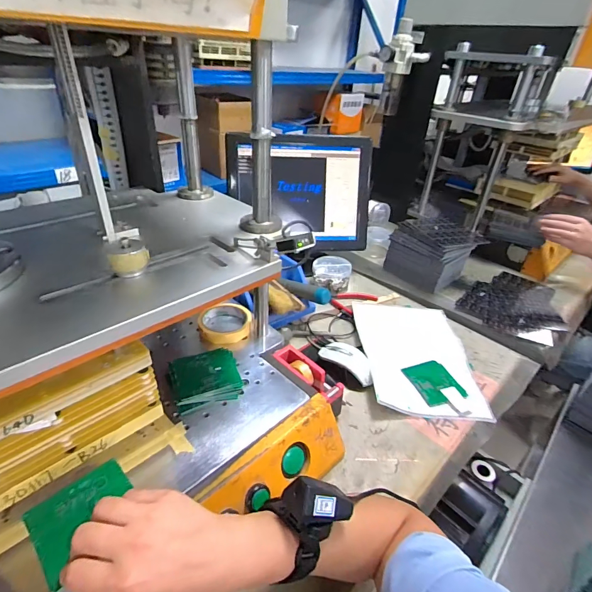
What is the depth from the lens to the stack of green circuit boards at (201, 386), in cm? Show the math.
Edges: (169, 390), (238, 369)
Real span across the line of sight ≈ 10.5 cm
Span in pixels = sqrt((238 - 169)^2 + (390 - 369)^2) = 72 px
Focal length ≈ 370 px
Depth = focal length * real span / span in pixels = 370 * 10.5 / 72 = 54.0 cm
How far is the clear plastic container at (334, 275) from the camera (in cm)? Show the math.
Edges: (311, 271), (352, 271)
Real span across the line of sight ≈ 10.1 cm
Span in pixels = 352 - 311 = 41 px
Depth = focal length * real span / span in pixels = 370 * 10.1 / 41 = 91.1 cm
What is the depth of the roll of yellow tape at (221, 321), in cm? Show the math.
Edges: (197, 323), (252, 323)
Real span across the line of sight ≈ 9.7 cm
Span in pixels = 252 - 197 = 55 px
Depth = focal length * real span / span in pixels = 370 * 9.7 / 55 = 65.3 cm
